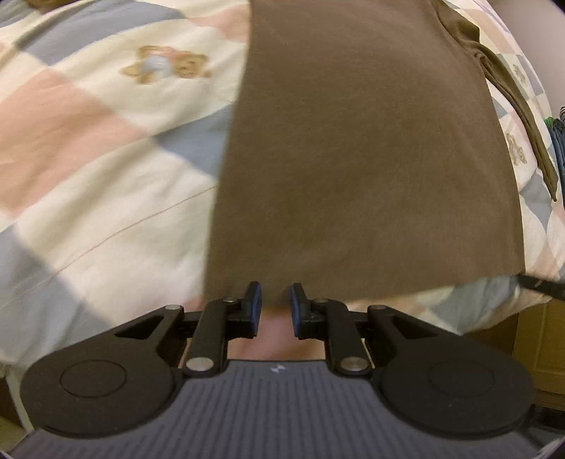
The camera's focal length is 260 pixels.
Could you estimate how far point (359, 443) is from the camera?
~3.7 centimeters.

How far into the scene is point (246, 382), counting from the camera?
~5.6 centimeters.

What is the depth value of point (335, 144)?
~19.3 centimeters.

